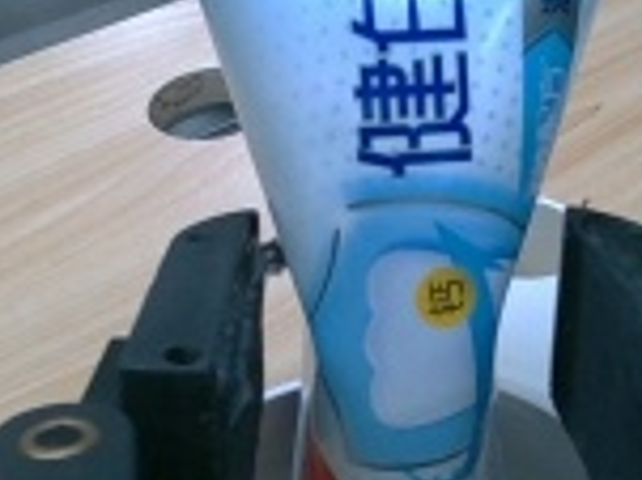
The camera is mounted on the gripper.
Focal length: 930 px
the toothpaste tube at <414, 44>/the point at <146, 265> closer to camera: toothpaste tube at <414, 44>
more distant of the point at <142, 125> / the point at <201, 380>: point at <142, 125>
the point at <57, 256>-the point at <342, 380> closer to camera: point at <342, 380>
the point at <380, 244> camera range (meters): 0.078
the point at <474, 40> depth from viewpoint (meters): 0.079
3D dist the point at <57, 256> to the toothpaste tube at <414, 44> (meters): 0.244
